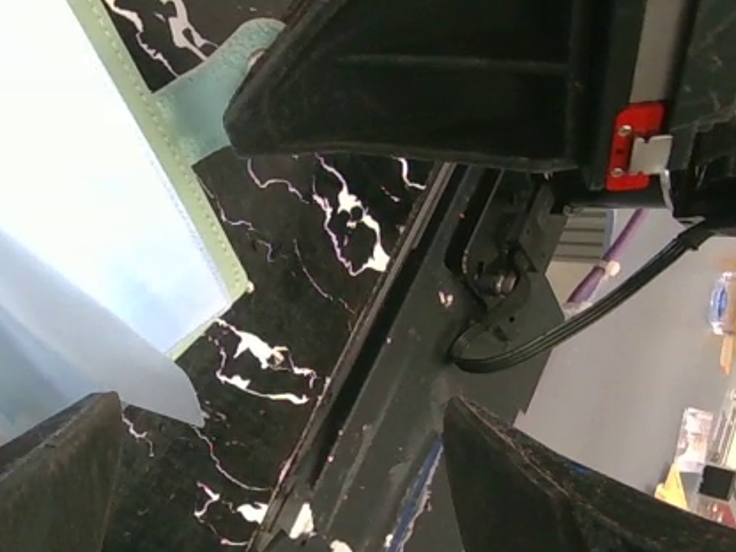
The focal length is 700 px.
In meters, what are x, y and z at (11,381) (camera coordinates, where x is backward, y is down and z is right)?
(-0.153, 0.024, -0.084)

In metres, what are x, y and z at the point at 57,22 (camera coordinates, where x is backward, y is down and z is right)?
(-0.158, -0.059, -0.072)

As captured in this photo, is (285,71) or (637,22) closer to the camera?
(637,22)

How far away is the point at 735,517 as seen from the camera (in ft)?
2.270

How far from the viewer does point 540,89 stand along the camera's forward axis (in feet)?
0.491

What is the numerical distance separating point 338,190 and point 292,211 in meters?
0.024

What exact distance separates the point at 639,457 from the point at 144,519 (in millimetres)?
436

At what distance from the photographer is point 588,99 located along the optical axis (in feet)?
0.463

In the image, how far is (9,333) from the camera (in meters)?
0.152

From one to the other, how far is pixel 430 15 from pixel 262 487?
15.9 cm

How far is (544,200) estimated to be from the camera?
35.6 centimetres

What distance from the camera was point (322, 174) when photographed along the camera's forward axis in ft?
0.798

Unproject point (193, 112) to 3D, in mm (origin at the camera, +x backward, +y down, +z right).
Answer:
(-192, -45, -49)

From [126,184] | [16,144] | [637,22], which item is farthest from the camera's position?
[126,184]

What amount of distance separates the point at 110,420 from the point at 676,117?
12.0 cm

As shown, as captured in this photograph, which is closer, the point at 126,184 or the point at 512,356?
the point at 126,184

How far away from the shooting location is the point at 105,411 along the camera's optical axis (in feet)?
0.415

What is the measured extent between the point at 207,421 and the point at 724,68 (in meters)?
0.160

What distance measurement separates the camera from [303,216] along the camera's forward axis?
0.238 metres

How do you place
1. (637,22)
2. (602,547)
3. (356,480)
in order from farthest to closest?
(356,480)
(637,22)
(602,547)

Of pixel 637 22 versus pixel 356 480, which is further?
pixel 356 480

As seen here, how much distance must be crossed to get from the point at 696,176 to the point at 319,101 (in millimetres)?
196

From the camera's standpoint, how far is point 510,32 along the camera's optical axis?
0.473 ft
